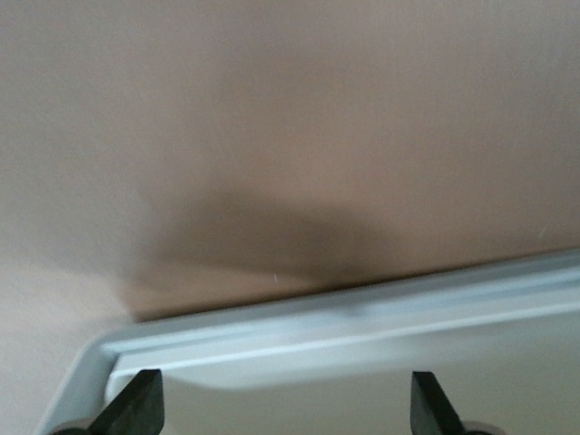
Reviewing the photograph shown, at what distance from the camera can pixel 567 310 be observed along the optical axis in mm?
177

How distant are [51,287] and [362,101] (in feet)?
0.610

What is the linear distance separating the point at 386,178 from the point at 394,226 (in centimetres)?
2.5

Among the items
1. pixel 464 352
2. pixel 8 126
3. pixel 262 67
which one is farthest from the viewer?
pixel 464 352

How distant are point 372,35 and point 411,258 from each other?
10.0 centimetres

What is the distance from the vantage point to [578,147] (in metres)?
0.155

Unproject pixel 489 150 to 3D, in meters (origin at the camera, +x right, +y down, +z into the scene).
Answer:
(0.077, -0.026, 0.159)

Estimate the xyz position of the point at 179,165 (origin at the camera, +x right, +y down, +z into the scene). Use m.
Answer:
(-0.045, -0.021, 0.176)

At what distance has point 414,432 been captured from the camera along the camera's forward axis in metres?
0.142

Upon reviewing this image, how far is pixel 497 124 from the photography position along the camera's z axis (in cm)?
15.3

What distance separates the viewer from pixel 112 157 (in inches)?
6.94

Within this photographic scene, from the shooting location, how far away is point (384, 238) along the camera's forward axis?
188 mm

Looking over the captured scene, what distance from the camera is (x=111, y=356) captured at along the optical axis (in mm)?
218

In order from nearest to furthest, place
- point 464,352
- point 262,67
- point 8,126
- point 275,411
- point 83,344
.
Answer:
point 262,67 → point 8,126 → point 464,352 → point 275,411 → point 83,344

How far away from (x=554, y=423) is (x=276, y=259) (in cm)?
18.7

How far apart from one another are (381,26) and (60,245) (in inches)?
6.84

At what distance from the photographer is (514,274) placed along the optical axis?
0.179 meters

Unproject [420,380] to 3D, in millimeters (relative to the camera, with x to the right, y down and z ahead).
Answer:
(44, 55, 139)

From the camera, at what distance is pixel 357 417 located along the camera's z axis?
23.5 centimetres

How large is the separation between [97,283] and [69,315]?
3.6cm

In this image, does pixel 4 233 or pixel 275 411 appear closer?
pixel 4 233

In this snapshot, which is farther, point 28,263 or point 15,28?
point 28,263

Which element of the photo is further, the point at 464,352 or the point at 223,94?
the point at 464,352
